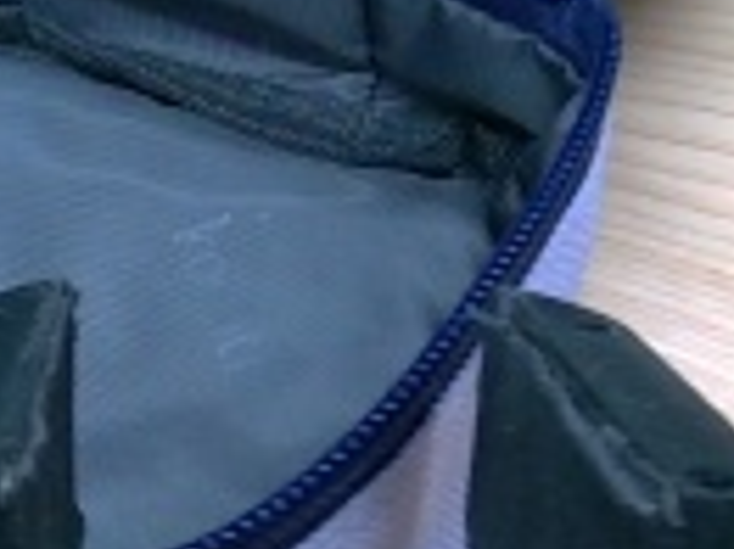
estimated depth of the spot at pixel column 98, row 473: 0.140 meters
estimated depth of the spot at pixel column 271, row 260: 0.165 meters
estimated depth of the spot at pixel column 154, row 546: 0.130 meters
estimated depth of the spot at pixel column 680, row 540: 0.074 meters
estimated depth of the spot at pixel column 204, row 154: 0.178 meters
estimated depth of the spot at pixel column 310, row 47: 0.179 meters
